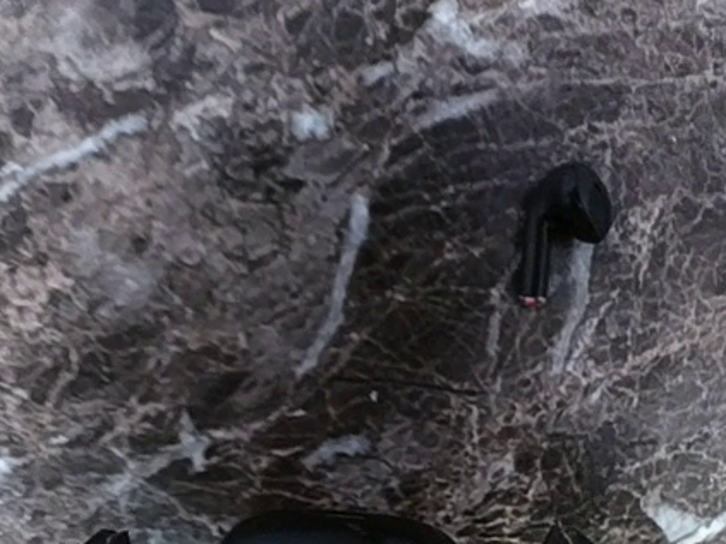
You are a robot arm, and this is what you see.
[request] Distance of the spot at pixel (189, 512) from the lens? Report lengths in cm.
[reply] 12.2 cm
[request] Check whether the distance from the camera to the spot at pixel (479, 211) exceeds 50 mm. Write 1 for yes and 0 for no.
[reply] 1
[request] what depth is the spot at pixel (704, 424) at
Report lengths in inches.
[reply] 4.9 in
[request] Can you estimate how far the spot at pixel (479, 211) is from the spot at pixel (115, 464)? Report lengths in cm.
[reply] 10.1 cm
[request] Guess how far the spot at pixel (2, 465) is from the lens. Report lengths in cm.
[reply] 12.2 cm
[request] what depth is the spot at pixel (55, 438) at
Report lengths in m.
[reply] 0.123 m
